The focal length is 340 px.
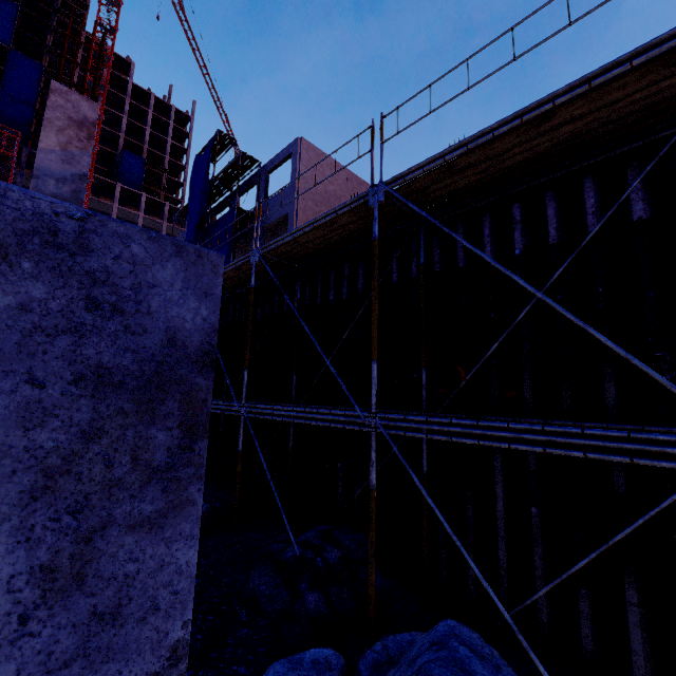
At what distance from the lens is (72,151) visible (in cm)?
511

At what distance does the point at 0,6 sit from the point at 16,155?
86.1 feet

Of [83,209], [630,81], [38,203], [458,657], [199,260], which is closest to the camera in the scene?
[38,203]

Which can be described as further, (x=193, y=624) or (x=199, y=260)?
(x=193, y=624)

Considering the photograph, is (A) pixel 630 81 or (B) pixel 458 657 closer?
(B) pixel 458 657

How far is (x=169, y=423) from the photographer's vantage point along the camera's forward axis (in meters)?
1.06

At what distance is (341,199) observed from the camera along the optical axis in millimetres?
22594

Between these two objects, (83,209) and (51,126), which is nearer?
(83,209)

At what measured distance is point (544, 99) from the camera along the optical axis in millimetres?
4090

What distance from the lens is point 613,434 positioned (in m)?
3.20

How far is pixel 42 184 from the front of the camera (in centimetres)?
482

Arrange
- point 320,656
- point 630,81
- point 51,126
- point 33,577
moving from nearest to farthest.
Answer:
point 33,577
point 320,656
point 630,81
point 51,126

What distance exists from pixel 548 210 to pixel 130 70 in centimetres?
9024

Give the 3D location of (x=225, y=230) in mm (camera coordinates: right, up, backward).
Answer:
(-7317, 6973, -21984)

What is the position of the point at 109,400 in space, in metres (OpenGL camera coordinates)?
(-0.64, -0.18, -0.95)

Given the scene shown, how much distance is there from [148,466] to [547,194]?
21.3 ft

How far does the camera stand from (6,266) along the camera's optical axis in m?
0.83

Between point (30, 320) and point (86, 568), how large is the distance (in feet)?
2.15

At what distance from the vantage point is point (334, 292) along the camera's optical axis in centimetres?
877

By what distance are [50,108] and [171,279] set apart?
20.4 feet

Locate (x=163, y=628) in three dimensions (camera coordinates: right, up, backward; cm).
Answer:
(-51, -85, -99)

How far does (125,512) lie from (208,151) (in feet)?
100

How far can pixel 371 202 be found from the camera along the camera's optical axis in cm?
592
